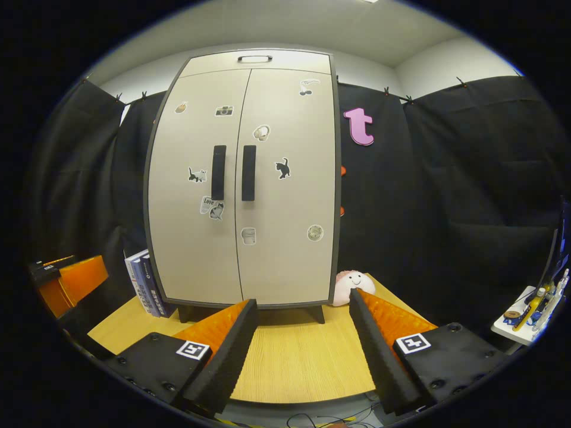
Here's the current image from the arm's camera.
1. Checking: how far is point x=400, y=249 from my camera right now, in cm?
~108.7 cm
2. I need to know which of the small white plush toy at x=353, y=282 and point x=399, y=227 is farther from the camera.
point x=399, y=227
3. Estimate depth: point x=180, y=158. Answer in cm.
~43.0 cm
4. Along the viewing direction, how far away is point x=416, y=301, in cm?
~89.7 cm
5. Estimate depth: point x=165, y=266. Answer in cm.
~46.3 cm
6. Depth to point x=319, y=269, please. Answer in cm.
~50.8 cm
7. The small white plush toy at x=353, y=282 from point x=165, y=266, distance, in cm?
~66.0 cm
